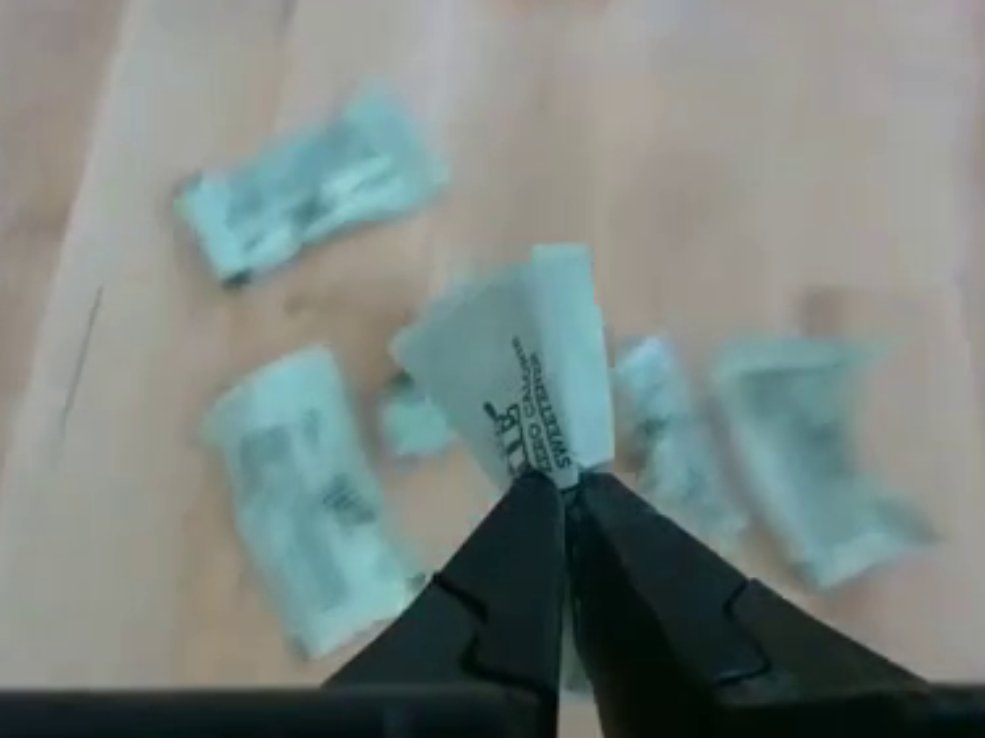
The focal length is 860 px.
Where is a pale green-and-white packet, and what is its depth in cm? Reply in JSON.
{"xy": [332, 558], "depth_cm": 17.7}
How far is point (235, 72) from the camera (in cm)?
22.3
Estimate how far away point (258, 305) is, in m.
0.200
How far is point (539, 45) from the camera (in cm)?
22.6
